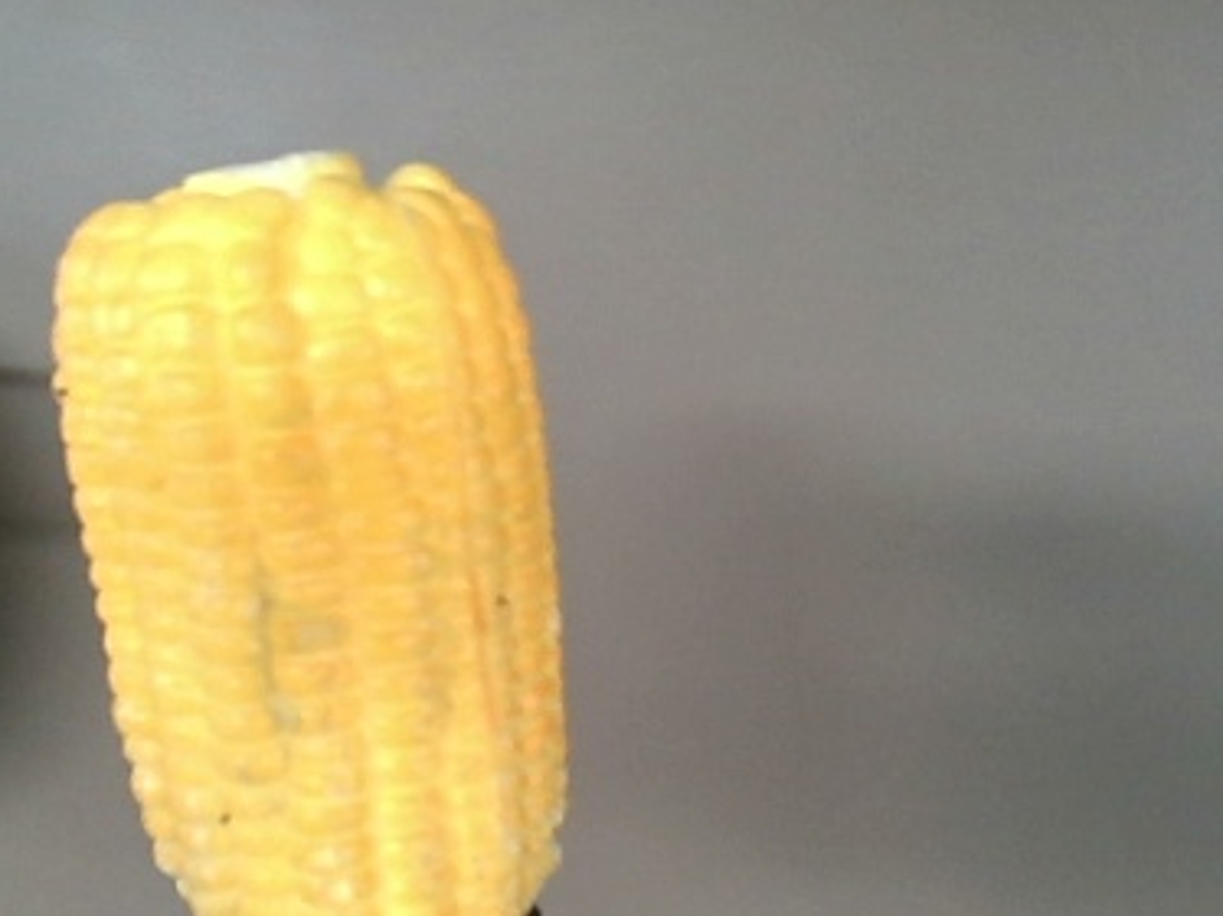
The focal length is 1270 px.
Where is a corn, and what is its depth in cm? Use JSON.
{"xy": [302, 423], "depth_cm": 11.7}
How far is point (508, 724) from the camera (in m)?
0.135
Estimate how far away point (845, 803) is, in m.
0.499
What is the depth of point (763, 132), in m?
0.456
